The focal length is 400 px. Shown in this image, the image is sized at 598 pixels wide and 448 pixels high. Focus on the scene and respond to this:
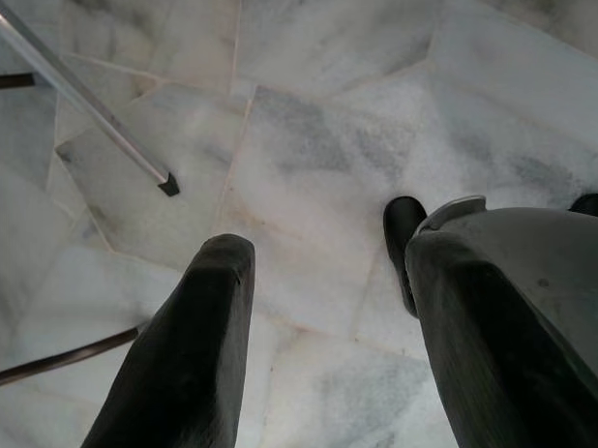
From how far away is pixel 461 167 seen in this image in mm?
593

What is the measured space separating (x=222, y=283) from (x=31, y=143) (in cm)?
77.6

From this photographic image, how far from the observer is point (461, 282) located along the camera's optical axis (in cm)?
7.2

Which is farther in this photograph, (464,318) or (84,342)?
(84,342)

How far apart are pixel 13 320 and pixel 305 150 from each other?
2.020 feet

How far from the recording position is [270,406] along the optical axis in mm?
663

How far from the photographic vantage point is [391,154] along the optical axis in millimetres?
605

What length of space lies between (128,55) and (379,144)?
44.0cm

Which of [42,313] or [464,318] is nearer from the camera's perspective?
[464,318]

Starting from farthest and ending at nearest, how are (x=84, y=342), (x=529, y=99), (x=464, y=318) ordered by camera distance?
(x=84, y=342), (x=529, y=99), (x=464, y=318)

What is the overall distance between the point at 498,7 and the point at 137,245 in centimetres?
68.3

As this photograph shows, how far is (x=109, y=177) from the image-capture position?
668mm

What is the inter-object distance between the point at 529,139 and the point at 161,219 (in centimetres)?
59.7

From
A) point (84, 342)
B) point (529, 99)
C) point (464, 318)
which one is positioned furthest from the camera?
point (84, 342)

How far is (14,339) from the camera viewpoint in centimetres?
72.0

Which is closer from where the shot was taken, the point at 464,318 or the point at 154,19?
the point at 464,318

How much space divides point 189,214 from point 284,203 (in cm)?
16.3

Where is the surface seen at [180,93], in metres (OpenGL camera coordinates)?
(-0.195, 0.215, -0.640)

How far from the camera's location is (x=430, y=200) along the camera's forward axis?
0.60 meters

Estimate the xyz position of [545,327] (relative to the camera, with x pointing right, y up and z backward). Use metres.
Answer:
(0.038, -0.016, -0.060)

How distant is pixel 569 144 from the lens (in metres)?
0.57

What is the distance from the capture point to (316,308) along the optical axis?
63.9 centimetres

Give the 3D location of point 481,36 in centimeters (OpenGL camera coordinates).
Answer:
(27.3, 28.1, -57.7)
